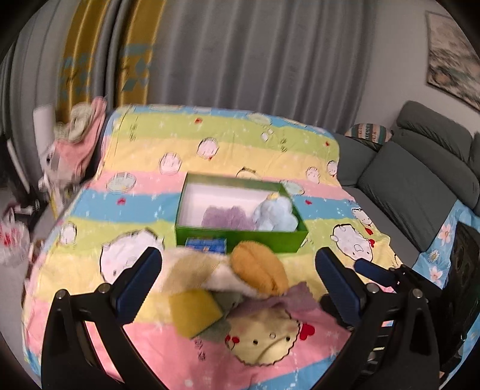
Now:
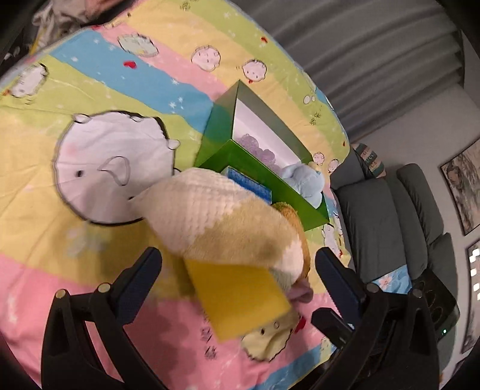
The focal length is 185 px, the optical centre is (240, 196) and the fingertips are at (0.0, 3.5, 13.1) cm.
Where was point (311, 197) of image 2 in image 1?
[281, 222]
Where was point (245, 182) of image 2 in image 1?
[200, 243]
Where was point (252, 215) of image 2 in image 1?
[185, 263]
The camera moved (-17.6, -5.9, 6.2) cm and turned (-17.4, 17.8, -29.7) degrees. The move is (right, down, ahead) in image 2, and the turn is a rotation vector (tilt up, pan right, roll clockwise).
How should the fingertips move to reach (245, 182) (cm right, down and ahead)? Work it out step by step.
In image 1: (200, 243)
Lens distortion: small
With the camera's turn undone = (200, 243) rotated by (17.4, -17.8, 29.7) degrees = (130, 145)
Disparity in x = 130 − 245 = -115 px
Pixels from centre = 130 − 240 = -110 px
Depth = (focal length × move right − pixels from centre × move ahead) ÷ disparity = (185 × (-17.6) − (-110) × 6.2) ÷ (-115) = (-3256 − (-682)) ÷ (-115) = -2574 ÷ (-115) = 22.4 cm
Right of the camera = (x − centre x) × depth ÷ focal length = (245 − 240) × 22.4 ÷ 185 = 0.6 cm
Down from the camera = (y − centre y) × depth ÷ focal length = (182 − 196) × 22.4 ÷ 185 = -1.7 cm
Offset = (right, down, depth) − fingertips = (0.6, -1.7, 22.4) − (0.0, 3.5, 13.1) = (0.6, -5.2, 9.3) cm
Between the fingers? no
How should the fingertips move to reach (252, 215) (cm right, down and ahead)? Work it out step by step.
In image 1: (185, 263)
Lens distortion: too large to triangulate
Depth ≈ 15.1 cm
Right of the camera = (x − centre x) × depth ÷ focal length = (252 − 240) × 15.1 ÷ 185 = 1.0 cm
Down from the camera = (y − centre y) × depth ÷ focal length = (215 − 196) × 15.1 ÷ 185 = 1.6 cm
Offset = (right, down, depth) − fingertips = (1.0, 1.6, 15.1) − (0.0, 3.5, 13.1) = (1.0, -1.9, 2.0) cm
Between the fingers? no
